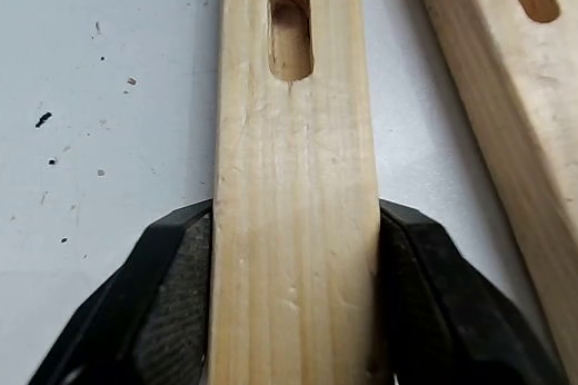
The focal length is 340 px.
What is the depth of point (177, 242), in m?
0.068
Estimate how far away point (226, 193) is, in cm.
8.2
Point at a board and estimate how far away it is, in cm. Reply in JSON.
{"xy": [296, 208], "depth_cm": 8.0}
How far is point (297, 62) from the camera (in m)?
0.098
